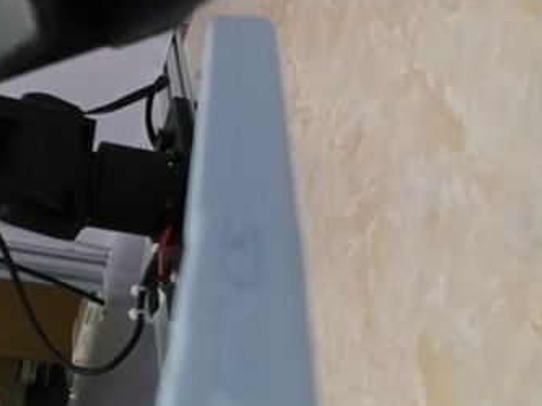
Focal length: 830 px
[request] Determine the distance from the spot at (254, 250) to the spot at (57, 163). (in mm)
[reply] about 485 millimeters
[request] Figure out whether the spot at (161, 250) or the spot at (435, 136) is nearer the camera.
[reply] the spot at (435, 136)
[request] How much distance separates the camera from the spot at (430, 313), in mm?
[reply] about 261 millimeters
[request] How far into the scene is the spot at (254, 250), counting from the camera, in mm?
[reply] about 77 millimeters
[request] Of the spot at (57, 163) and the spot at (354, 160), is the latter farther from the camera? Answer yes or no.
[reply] no
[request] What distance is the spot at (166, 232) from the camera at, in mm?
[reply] about 576 millimeters
